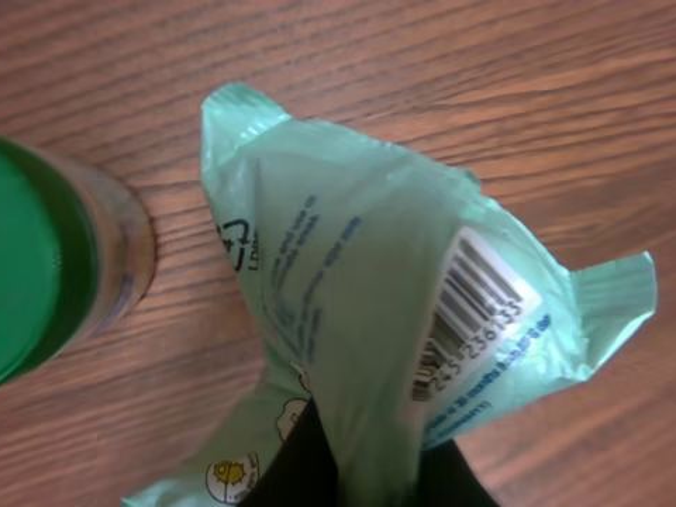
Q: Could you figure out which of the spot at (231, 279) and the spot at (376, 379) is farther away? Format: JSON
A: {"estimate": "spot at (231, 279)"}
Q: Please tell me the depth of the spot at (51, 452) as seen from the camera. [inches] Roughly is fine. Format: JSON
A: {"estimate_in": 7}
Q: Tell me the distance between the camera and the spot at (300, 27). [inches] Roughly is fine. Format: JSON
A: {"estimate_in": 7}
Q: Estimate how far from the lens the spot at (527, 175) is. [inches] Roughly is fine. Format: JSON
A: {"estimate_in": 8}
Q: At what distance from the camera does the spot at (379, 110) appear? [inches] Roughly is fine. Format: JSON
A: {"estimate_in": 8}
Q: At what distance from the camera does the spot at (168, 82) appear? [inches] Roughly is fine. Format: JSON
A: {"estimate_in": 7}
